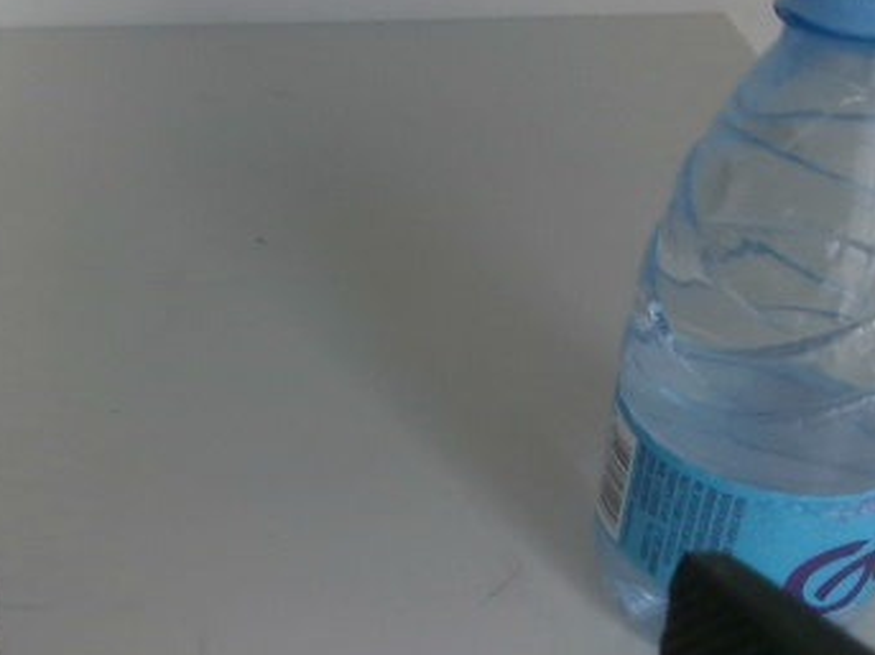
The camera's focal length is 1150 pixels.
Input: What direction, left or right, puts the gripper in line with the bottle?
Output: Right.
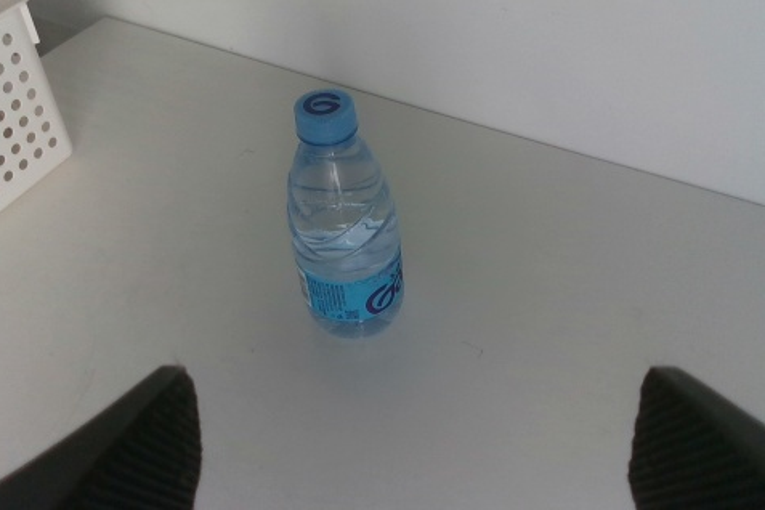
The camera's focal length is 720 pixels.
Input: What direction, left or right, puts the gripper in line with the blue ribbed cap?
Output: Left.
